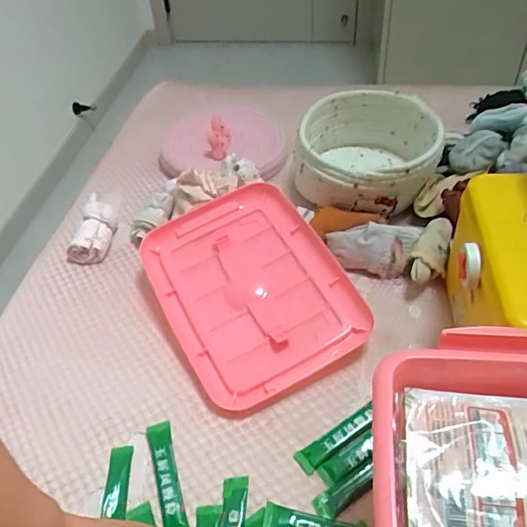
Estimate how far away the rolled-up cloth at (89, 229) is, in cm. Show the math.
Edges: (106, 202), (81, 265)
Actual size ≈ 9.3 cm
Size in pixels = √((106 − 81)² + (265 − 202)²) = 68 px
Focal length ≈ 520 px
Distance from the camera = focal length × actual size / size in pixels = 520 × 9.3 / 68 = 71.1 cm
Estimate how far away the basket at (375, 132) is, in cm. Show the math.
Edges: (294, 151), (442, 151)
Actual size ≈ 21.1 cm
Size in pixels = 442 − 294 = 148 px
Distance from the camera = focal length × actual size / size in pixels = 520 × 21.1 / 148 = 74.1 cm
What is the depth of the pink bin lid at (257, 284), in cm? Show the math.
Edges: (201, 205), (299, 387)
Actual size ≈ 24.6 cm
Size in pixels = √((299 − 201)² + (387 − 205)²) = 207 px
Distance from the camera = focal length × actual size / size in pixels = 520 × 24.6 / 207 = 61.8 cm
